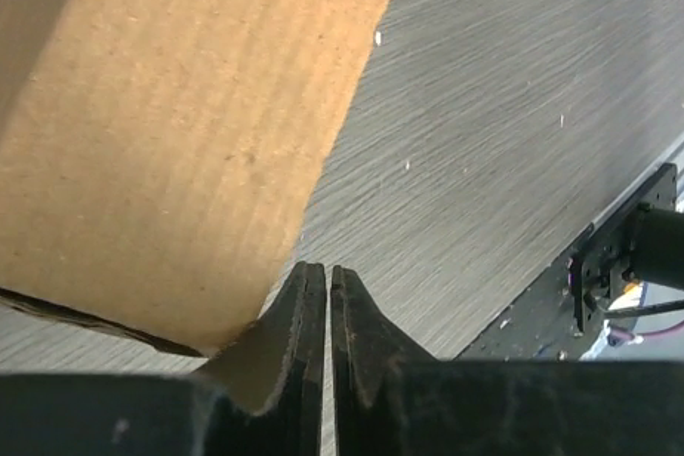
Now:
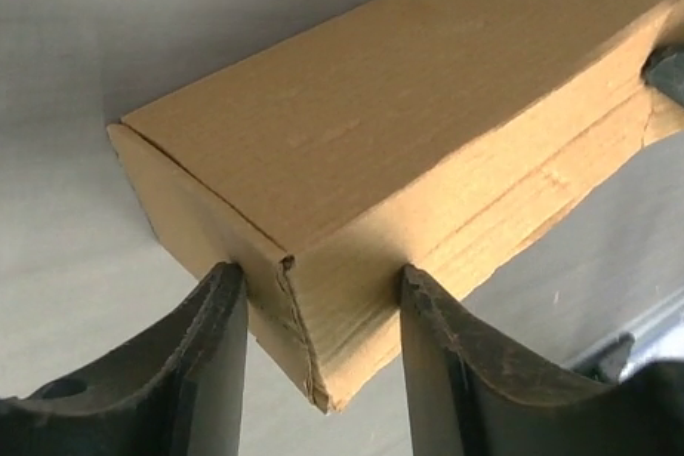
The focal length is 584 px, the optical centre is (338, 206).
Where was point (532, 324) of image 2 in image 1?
[542, 158]
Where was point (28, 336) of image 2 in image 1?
out of view
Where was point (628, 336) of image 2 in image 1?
[668, 167]
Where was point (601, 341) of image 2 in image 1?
[640, 176]
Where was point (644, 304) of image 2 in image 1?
[674, 126]
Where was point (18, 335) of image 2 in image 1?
out of view
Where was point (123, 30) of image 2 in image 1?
out of view
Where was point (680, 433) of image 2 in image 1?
on the gripper
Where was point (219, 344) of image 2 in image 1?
on the gripper
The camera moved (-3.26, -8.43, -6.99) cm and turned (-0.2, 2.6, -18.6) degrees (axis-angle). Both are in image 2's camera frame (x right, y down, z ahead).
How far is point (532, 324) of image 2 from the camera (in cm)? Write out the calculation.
Match in image 1: (542, 158)
Lens distortion: small
Corrected for the turn = (542, 158) rotated by (0.2, -2.6, 18.6) degrees = (518, 219)
Shift in y = 219 - 324 = -105 px
Pixels from centre = 219 - 206 = 13 px
Depth = (focal length * move down - pixels from centre * move ahead) / shift = (584 * (-8.43) - 13 * (-6.99)) / (-105) = (-4923.12 - (-90.87)) / (-105) = -4832.25 / (-105) = 46.0 cm
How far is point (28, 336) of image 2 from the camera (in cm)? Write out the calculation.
Match in image 1: out of view, so can't triangulate
Depth by eye: about 18.5 cm
